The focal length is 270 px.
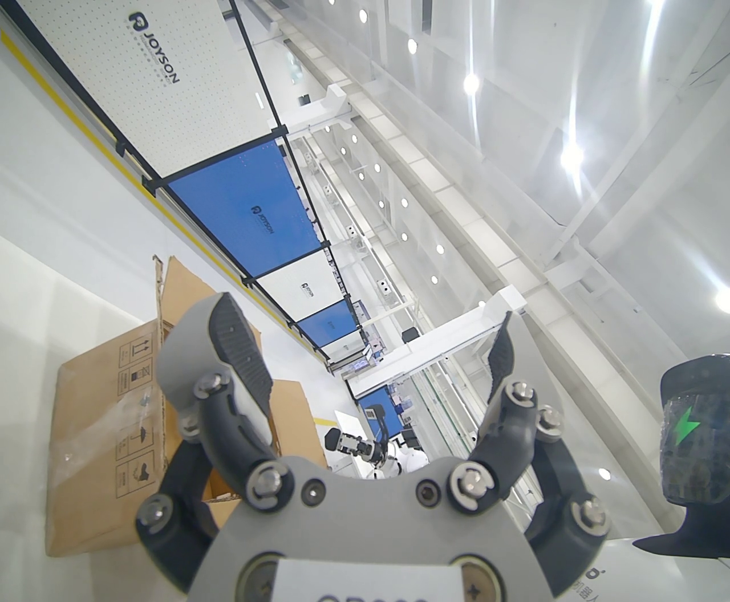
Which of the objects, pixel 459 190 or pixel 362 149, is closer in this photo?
pixel 459 190

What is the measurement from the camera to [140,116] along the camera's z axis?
1727 millimetres

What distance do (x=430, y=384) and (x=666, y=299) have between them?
6432 mm

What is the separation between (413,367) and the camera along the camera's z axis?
775.5cm

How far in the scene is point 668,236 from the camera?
4248 mm

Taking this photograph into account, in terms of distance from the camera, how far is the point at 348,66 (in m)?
9.484

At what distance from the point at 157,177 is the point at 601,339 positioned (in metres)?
8.992

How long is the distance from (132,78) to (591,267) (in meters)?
8.015

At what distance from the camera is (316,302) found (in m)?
4.456

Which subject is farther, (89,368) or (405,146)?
(405,146)

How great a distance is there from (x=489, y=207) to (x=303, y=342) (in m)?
6.517

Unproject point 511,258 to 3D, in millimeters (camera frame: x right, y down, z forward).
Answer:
(3957, -1203, 7681)

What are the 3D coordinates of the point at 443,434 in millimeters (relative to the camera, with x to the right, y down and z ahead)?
(2324, 4309, 8674)

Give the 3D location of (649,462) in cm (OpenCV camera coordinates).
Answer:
(658.5, 383.4, 578.7)

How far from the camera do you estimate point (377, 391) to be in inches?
317.43

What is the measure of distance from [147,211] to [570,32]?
20.160 feet

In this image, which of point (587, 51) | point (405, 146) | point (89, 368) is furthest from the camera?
point (405, 146)

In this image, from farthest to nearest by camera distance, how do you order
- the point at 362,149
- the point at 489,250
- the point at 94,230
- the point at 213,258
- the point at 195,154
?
the point at 362,149, the point at 489,250, the point at 213,258, the point at 195,154, the point at 94,230

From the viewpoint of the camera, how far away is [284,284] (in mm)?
3767

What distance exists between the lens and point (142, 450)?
27.2cm

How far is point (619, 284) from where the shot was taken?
564.5cm

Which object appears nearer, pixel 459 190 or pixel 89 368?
pixel 89 368

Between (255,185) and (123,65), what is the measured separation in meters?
1.155
